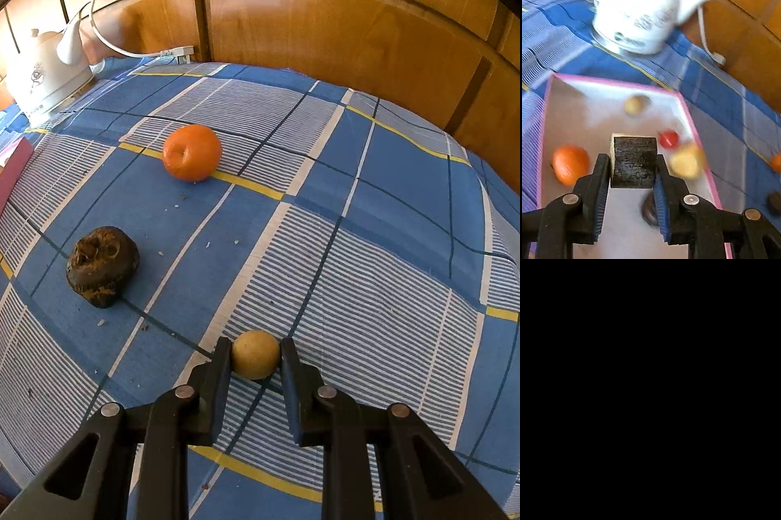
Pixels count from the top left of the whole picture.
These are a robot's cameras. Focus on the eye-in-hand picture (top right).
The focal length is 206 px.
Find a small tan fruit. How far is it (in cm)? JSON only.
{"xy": [634, 105], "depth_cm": 26.8}
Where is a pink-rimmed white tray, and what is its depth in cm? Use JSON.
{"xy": [577, 104], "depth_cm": 25.9}
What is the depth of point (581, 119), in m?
0.248
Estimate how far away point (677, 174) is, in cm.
23.6
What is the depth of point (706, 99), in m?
0.378
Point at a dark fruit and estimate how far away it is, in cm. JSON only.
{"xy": [648, 208], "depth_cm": 18.2}
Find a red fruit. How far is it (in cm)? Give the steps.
Pixel: (669, 139)
Edge pixels: (668, 129), (669, 150)
Apparent span = sqrt((669 - 668)^2 + (150 - 129)^2) = 21 px
Actual span: about 2.6 cm
Distance from the camera = focal length * actual span / apparent span = 206 * 2.6 / 21 = 25.5 cm
